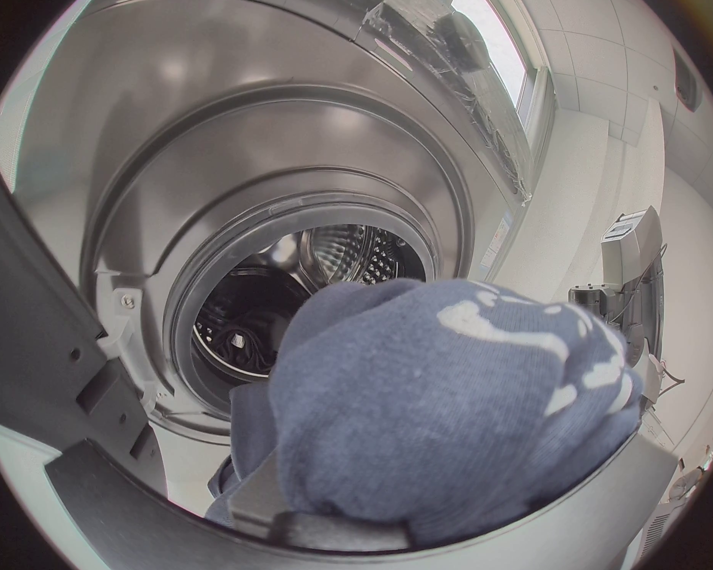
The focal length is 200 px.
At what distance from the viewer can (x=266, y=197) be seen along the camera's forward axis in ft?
0.358

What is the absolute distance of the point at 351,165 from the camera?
0.405 feet

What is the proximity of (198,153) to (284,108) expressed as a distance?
52mm

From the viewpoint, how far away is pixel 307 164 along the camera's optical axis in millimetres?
110

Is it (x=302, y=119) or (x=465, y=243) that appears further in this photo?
(x=465, y=243)

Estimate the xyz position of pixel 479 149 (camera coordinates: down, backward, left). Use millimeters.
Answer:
(-138, -158, -125)

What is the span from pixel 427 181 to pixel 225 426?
37.3 cm

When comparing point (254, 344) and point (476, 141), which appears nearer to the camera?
point (476, 141)

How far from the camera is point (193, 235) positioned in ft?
0.316

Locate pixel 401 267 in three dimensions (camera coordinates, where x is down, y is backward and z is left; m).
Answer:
(-0.025, -0.277, -0.064)

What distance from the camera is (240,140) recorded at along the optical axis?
0.083m

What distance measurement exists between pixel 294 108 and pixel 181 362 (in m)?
0.202

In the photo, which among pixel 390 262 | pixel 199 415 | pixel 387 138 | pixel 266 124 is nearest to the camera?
pixel 266 124

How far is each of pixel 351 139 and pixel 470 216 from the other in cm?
17.3

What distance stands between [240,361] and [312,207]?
0.961 ft

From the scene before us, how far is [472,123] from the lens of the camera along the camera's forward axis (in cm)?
13.4

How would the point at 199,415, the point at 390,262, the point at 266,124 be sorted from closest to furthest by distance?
the point at 266,124
the point at 199,415
the point at 390,262

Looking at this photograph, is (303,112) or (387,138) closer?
(303,112)

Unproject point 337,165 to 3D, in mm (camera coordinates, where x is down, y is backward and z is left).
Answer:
(-79, -120, 13)

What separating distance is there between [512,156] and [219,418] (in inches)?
19.51

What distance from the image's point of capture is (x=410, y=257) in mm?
234

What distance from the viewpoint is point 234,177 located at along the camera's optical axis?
93 millimetres

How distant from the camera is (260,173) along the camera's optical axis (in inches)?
3.93
